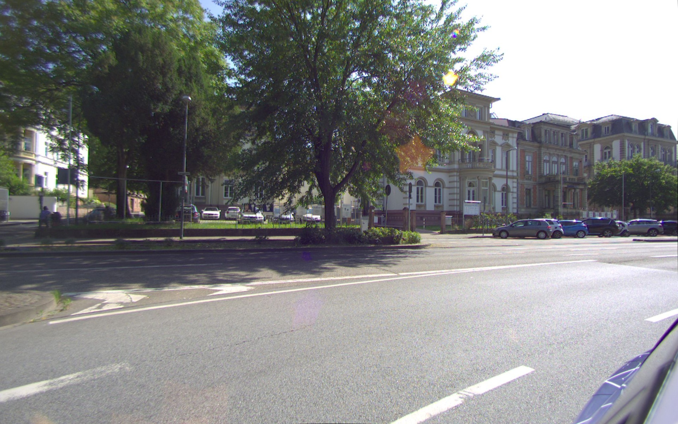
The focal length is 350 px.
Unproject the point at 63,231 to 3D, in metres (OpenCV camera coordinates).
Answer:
(-14.10, 1.17, 18.24)

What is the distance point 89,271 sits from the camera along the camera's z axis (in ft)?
28.5

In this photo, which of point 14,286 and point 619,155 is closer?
point 14,286

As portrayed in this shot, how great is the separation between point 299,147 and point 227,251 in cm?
661

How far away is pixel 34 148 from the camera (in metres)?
46.3

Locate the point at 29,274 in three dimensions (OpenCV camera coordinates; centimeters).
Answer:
(-709, 148, 814)

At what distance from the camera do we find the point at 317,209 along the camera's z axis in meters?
25.2

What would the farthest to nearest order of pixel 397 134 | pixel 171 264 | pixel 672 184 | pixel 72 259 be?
pixel 672 184 → pixel 397 134 → pixel 72 259 → pixel 171 264

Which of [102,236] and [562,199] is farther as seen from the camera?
[562,199]

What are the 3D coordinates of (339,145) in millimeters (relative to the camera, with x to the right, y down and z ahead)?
(272, -3140, 18170)

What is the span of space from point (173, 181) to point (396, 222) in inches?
908

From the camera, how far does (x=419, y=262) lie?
1075 centimetres

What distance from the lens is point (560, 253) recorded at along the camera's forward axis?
13.2 metres

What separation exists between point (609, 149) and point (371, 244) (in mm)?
70386

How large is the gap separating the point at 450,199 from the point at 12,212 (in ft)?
160

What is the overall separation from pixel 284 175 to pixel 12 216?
3956cm

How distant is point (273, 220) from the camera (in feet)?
77.3

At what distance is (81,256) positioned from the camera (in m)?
11.4

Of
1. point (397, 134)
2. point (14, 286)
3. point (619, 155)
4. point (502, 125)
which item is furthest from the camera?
point (619, 155)

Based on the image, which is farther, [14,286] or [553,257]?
[553,257]

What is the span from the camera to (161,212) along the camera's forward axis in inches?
881

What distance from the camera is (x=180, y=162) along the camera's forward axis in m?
22.0

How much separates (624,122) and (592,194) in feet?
48.8
